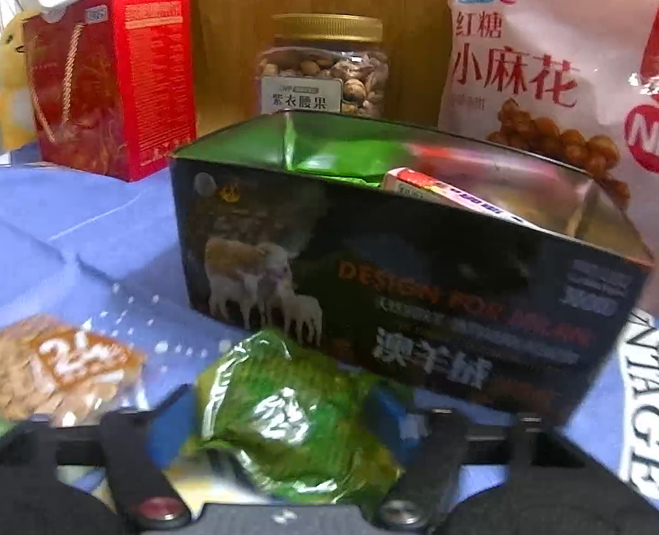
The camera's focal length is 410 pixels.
1. distance from camera to the pink snack bag seen at [565, 82]? Round it.
8 in.
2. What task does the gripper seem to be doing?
It seems to be picking up a shiny green packet, perhaps to put it in the open box.
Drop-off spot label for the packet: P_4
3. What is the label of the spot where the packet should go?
The packet should go to the spot labelled P_4.
4. please estimate depth for the spot at pixel [172, 302]
Round it.
8 in.
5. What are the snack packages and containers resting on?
They are resting on a blue cloth.
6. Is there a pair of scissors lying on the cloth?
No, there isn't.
